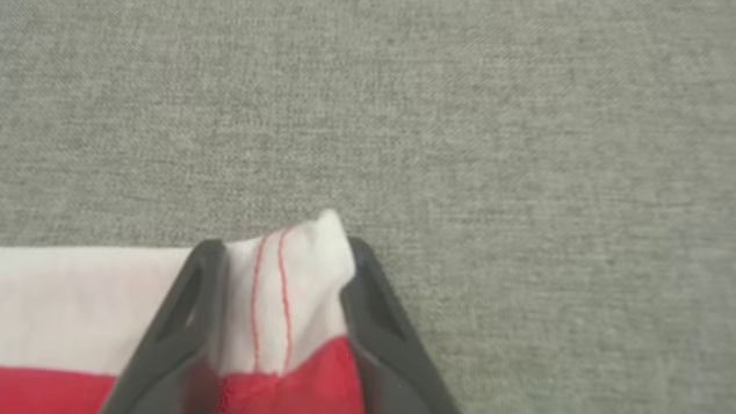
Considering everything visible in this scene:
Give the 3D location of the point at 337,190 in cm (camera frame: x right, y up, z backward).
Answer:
(-0.6, 0.3, -10.3)

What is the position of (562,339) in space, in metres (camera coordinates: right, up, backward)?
(0.029, -0.020, -0.093)

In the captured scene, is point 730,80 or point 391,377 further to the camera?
point 730,80

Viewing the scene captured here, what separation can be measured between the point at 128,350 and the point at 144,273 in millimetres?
13

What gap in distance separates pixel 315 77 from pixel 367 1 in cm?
2.4

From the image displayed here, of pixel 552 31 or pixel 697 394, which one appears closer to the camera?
pixel 697 394

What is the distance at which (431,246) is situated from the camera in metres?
0.099

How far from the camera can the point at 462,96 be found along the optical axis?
0.377ft

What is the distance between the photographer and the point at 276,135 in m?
0.108

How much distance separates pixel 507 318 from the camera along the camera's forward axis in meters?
0.094

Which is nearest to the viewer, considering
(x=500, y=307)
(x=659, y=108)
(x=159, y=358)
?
(x=159, y=358)

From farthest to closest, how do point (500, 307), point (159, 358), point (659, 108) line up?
1. point (659, 108)
2. point (500, 307)
3. point (159, 358)

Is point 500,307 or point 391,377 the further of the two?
point 500,307

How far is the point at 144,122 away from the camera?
0.107 metres

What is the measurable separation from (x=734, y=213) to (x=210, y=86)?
0.314 feet

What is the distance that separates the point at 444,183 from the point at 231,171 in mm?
38

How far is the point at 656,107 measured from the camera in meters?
0.117

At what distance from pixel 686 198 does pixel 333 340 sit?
0.217 feet

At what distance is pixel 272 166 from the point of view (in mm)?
104

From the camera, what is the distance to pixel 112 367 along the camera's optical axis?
83 mm

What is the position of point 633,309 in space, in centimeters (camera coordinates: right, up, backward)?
(4.0, -1.6, -9.7)

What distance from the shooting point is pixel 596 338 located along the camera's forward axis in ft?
0.308

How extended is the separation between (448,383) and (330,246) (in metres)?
0.027
